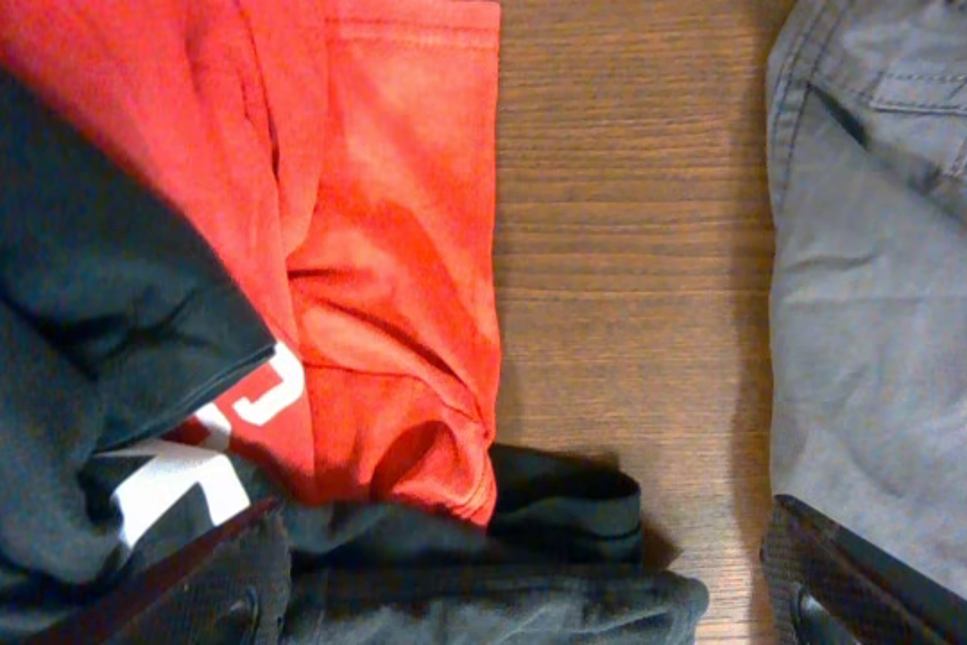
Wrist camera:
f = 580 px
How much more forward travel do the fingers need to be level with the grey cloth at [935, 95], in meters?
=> 0.140 m
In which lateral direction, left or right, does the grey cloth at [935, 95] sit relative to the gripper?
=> right
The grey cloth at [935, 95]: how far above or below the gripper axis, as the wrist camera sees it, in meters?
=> 0.056 m up
